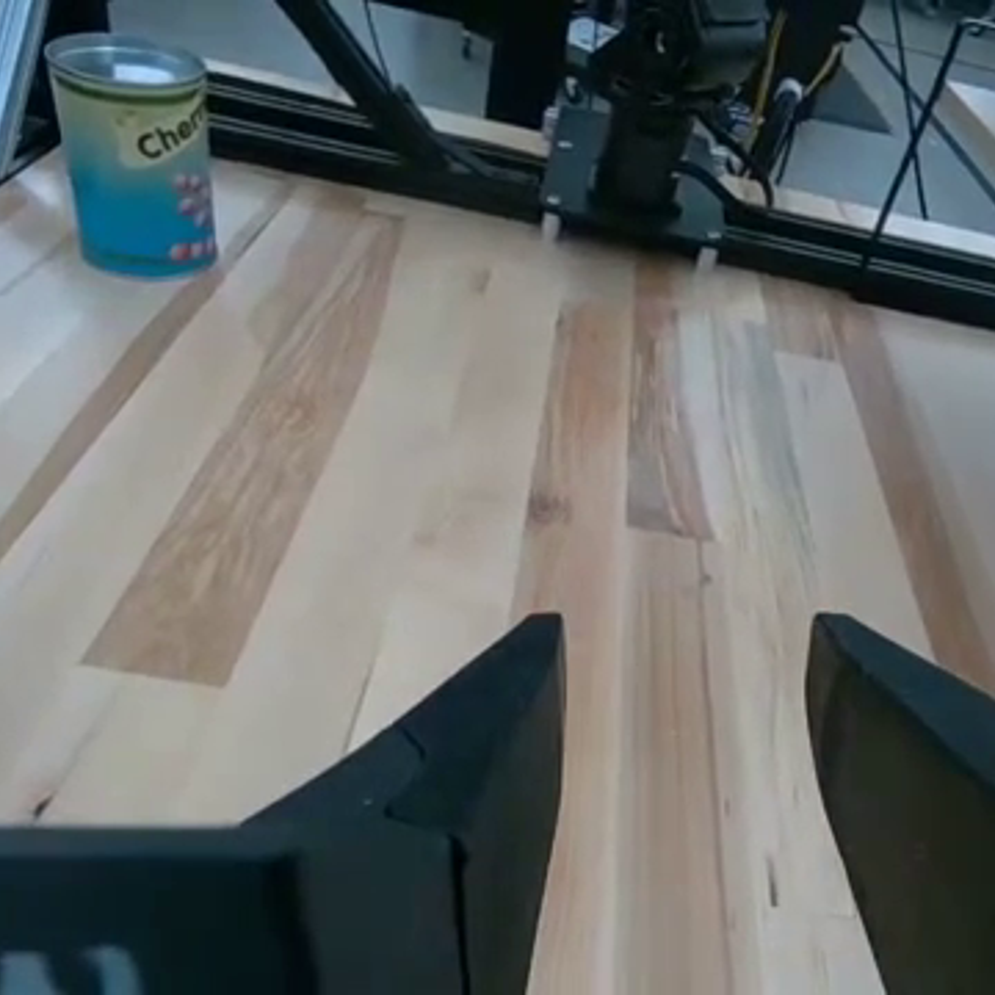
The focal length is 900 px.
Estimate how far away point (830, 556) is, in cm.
40.7
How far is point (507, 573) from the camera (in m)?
0.358
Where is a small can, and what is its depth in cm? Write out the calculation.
Location: (128, 84)
Endpoints: (67, 159), (205, 149)
Size in the image = √((205 − 67)² + (159 − 149)²) = 138 px
Actual size ≈ 6.3 cm
Distance from the camera = focal length × actual size ÷ size in the image = 900 × 6.3 ÷ 138 = 41.1 cm
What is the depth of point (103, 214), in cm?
43.8
